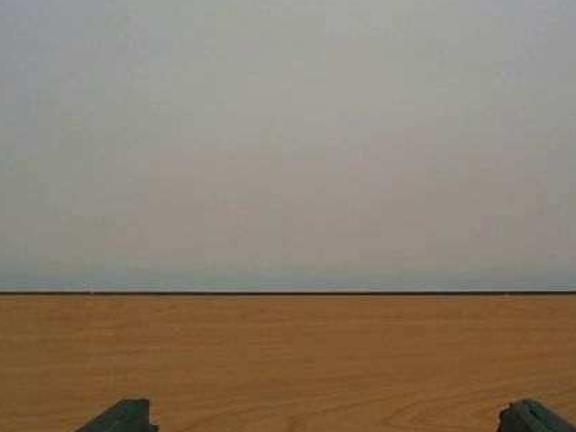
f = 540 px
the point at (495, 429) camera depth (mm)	496
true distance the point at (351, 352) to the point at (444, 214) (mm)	209
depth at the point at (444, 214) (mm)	656
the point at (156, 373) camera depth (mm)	539
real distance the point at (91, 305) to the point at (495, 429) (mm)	452
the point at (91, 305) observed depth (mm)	624
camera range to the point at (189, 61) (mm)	546
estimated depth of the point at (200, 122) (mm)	577
